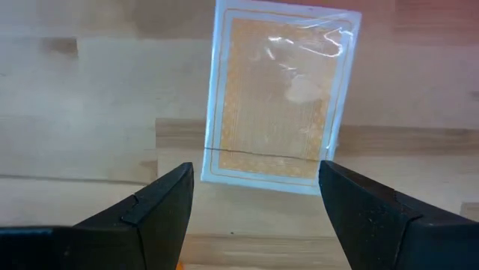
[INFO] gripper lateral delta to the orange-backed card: right by 8 mm
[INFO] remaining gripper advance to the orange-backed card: 25 mm
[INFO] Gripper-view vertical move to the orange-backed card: up
